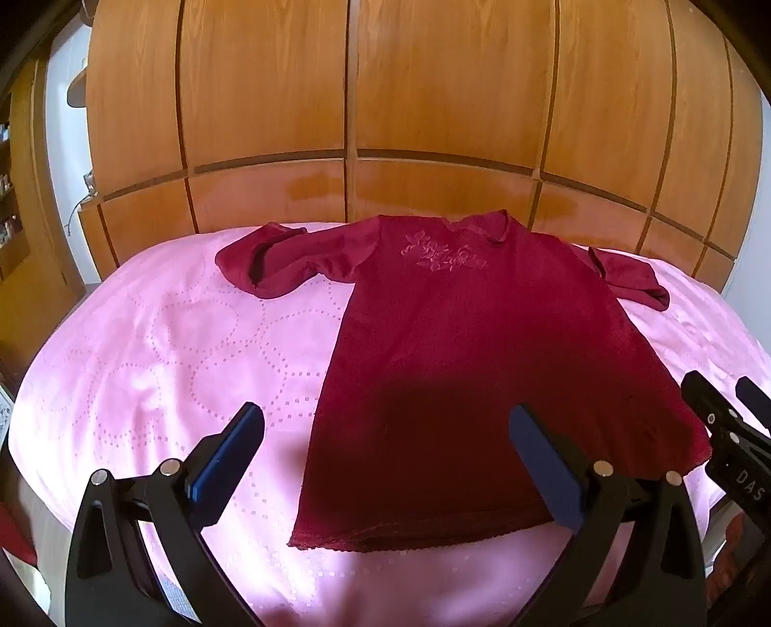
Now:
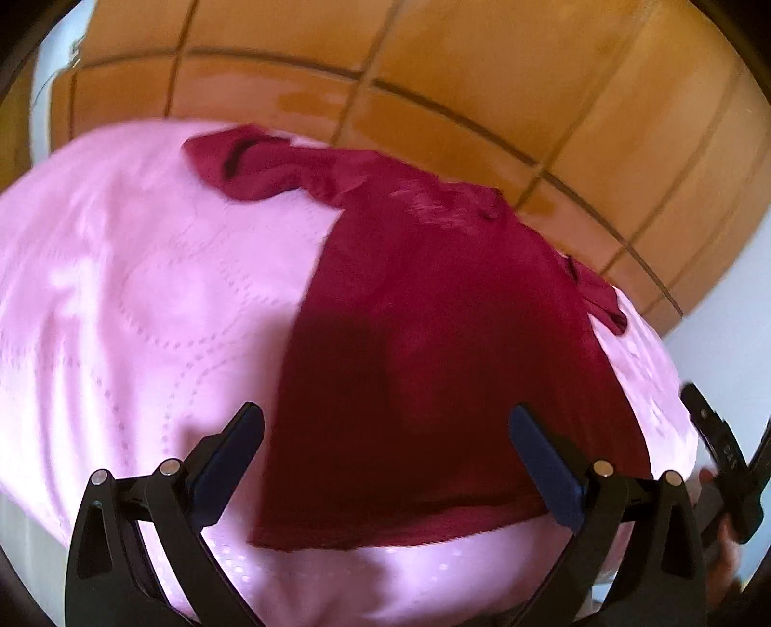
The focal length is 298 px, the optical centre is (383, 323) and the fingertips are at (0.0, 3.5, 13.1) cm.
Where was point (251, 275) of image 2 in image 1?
[288, 356]
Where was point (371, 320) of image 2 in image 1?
[390, 373]
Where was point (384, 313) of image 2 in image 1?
[402, 364]
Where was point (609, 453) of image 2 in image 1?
[648, 444]
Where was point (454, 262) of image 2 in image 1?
[467, 298]
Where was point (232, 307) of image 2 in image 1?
[276, 383]
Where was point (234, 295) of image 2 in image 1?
[277, 374]
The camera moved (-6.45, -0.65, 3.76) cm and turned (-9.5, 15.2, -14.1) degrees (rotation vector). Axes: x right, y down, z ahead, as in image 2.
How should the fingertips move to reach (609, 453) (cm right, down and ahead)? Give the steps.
In image 1: (648, 444)
Lens distortion: significant, but it mostly cancels in the depth
Without the rotation = (648, 444) rotated by (9.5, -15.2, 14.1) degrees = (499, 415)
Shift in x = 499 - 609 = -110 px
Pixels from centre = 499 - 383 = 116 px
Depth = (focal length * move right - pixels from centre * move ahead) / shift = (298 * (-6.45) - 116 * 3.76) / (-110) = (-1922.1 - 436.16) / (-110) = -2358.26 / (-110) = 21.4 cm
Right of the camera ≈ 22.8 cm
Down from the camera ≈ 13.0 cm
Offset = (right, down, depth) - fingertips = (22.8, 13.0, 21.4) - (0.0, 3.5, 13.1) = (22.8, 9.5, 8.3) cm
Would the fingertips close on that exact spot? no
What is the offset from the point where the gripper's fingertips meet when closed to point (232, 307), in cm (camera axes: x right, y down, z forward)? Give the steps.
In image 1: (276, 383)
Lens distortion: small
Without the rotation = (276, 383) rotated by (9.5, -15.2, 14.1) degrees = (170, 296)
Shift in x = 170 - 232 = -62 px
Pixels from centre = 170 - 383 = -213 px
Depth = (focal length * move right - pixels from centre * move ahead) / shift = (298 * (-6.45) - (-213) * 3.76) / (-62) = (-1922.1 - (-800.88)) / (-62) = -1121.22 / (-62) = 18.1 cm
Right of the camera ≈ -10.2 cm
Down from the camera ≈ -1.1 cm
Offset = (right, down, depth) - fingertips = (-10.2, -1.1, 18.1) - (0.0, 3.5, 13.1) = (-10.2, -4.6, 5.0) cm
Would the fingertips close on that exact spot? no
